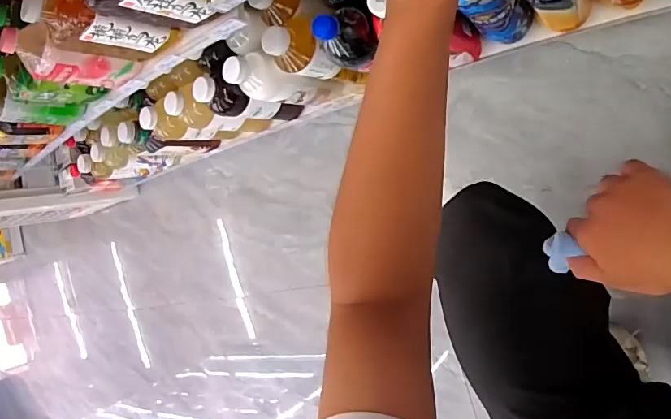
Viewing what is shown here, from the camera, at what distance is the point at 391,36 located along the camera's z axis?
29.8 cm

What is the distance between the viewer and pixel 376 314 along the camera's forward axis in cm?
33.8

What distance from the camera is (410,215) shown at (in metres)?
0.337

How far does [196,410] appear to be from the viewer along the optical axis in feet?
4.729

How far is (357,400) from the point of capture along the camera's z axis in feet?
1.023

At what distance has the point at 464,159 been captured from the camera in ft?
2.827

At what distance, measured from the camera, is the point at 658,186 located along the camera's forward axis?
11.65 inches

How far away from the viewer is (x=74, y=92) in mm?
664

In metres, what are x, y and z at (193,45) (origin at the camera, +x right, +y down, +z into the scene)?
(-0.191, -0.198, 0.595)

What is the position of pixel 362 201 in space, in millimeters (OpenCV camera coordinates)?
(18, -5, 340)

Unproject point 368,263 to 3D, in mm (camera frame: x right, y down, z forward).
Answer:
(22, 37, 345)

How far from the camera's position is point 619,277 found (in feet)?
1.006
